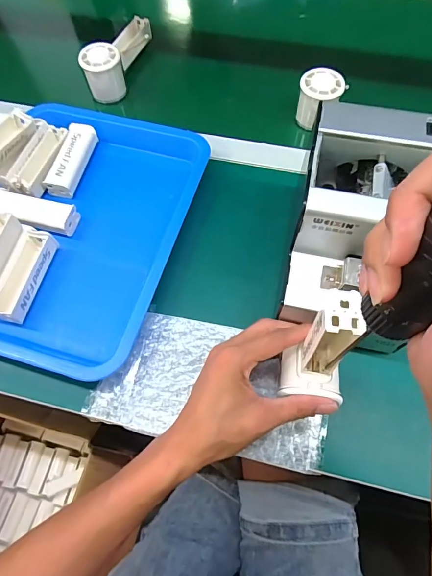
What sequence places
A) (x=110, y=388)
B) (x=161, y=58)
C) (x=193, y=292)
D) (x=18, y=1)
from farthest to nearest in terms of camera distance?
1. (x=18, y=1)
2. (x=161, y=58)
3. (x=193, y=292)
4. (x=110, y=388)

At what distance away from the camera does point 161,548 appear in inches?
17.23

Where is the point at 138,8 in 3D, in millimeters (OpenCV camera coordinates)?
(-208, -750, 1011)

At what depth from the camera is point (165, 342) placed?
399mm

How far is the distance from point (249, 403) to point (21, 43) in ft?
3.309

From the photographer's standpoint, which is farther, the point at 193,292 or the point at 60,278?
the point at 193,292

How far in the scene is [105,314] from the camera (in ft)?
1.505

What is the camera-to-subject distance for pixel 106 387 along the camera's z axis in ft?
1.248

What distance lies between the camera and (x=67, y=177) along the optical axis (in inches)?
18.68

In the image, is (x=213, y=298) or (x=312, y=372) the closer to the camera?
(x=312, y=372)

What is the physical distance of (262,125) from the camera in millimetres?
683

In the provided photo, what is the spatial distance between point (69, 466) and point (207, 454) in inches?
30.15

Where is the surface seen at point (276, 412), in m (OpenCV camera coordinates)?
(0.050, 0.103, 0.313)

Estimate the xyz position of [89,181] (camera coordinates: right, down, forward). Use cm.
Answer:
(-16.9, -14.2, 50.4)

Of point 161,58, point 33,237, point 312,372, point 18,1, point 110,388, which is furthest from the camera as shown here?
point 18,1

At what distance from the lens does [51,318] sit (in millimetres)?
428

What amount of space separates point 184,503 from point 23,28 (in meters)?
1.060

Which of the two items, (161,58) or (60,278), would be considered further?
(161,58)

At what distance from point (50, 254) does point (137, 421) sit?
214 mm

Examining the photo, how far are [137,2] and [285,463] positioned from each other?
45.88 inches

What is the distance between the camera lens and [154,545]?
0.447 metres

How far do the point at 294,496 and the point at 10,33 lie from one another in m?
1.077

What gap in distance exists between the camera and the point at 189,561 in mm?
436
